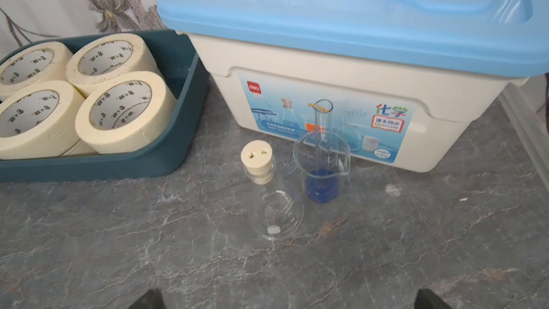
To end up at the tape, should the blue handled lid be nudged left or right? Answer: left
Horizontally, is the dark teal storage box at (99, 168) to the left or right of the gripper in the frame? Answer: left
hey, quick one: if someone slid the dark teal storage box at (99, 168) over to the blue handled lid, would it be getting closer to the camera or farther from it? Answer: closer
